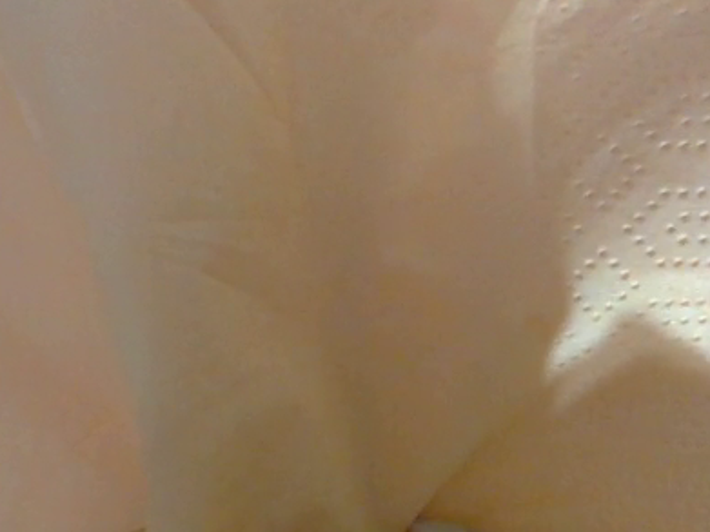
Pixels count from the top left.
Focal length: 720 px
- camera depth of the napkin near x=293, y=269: 4 in
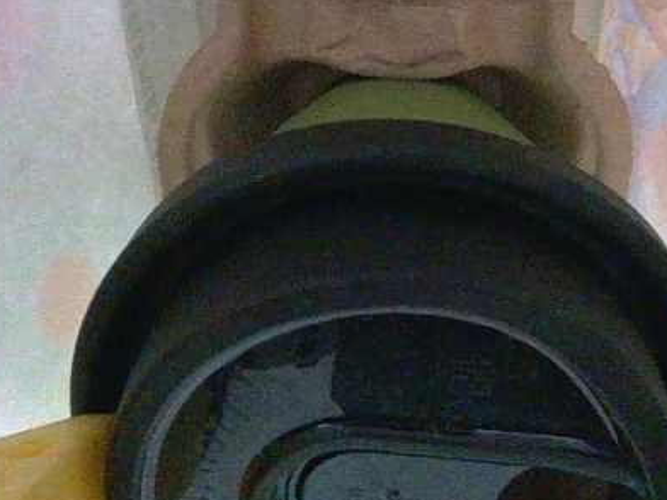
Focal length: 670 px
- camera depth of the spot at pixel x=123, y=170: 8 in
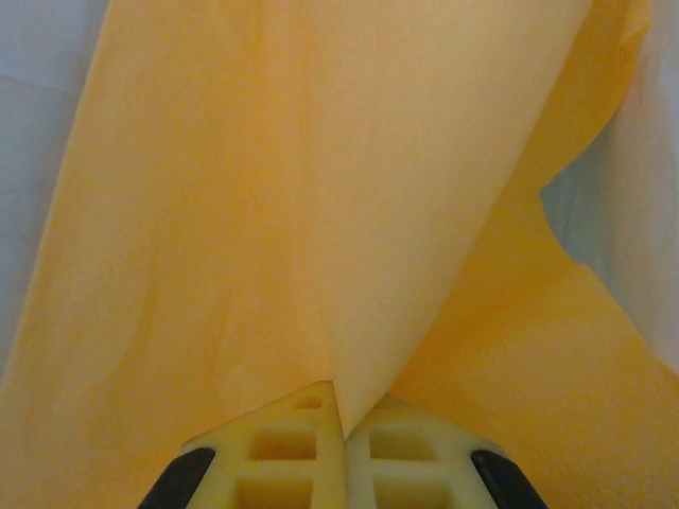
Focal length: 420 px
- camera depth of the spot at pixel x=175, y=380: 5 in
